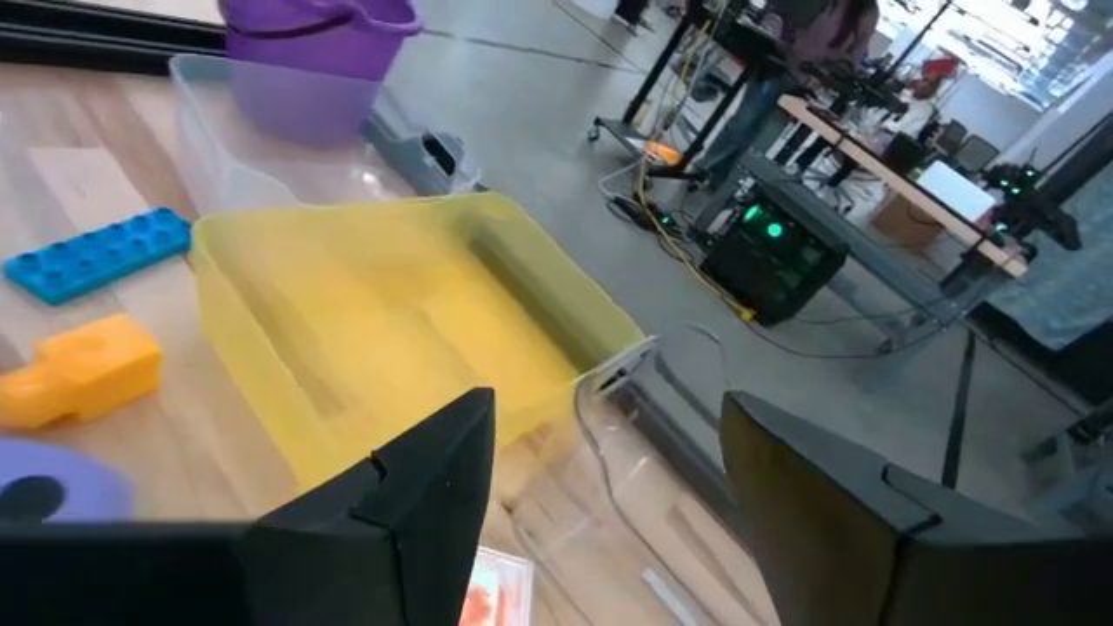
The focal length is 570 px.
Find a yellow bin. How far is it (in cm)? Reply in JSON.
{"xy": [385, 305], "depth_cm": 42.0}
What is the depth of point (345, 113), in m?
0.501
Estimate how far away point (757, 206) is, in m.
2.696
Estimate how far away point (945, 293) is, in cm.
262.8
